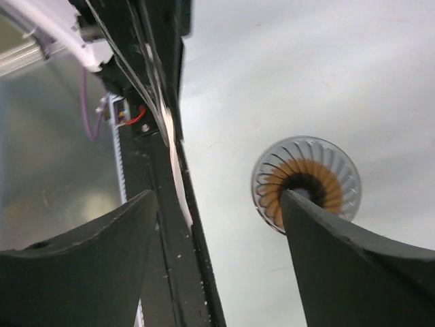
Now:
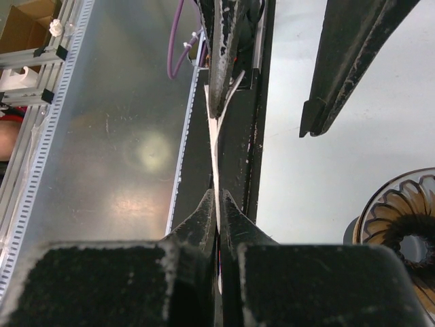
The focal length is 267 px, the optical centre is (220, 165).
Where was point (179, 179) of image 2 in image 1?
hidden
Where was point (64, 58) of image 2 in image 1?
out of view
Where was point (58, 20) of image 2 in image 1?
out of view
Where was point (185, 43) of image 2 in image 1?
[97, 109]
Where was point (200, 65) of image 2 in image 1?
[117, 123]
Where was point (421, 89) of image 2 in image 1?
[282, 94]
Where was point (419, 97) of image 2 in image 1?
[282, 99]
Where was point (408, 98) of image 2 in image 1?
[276, 102]
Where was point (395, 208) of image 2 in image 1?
[273, 174]
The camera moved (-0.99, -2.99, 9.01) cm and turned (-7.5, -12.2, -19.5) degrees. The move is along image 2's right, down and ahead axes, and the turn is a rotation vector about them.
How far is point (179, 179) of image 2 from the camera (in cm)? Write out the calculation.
Same point in image 1: hidden, so can't triangulate
Estimated depth ≈ 46.8 cm
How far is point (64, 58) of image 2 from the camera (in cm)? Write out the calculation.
Same point in image 1: out of view, so can't triangulate
Estimated depth ≈ 67.0 cm
